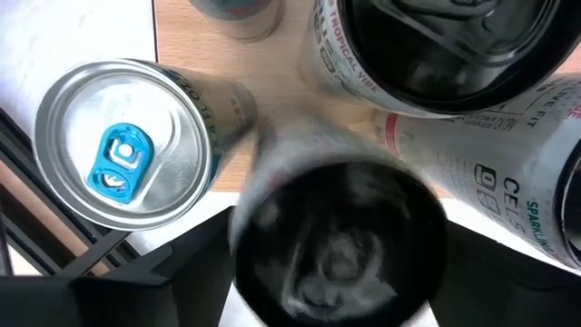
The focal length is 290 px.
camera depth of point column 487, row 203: 4.0 inches
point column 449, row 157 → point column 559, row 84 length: 1.6 inches
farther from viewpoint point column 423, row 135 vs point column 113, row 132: point column 423, row 135
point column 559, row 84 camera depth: 3.4 inches
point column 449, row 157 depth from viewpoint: 4.7 inches
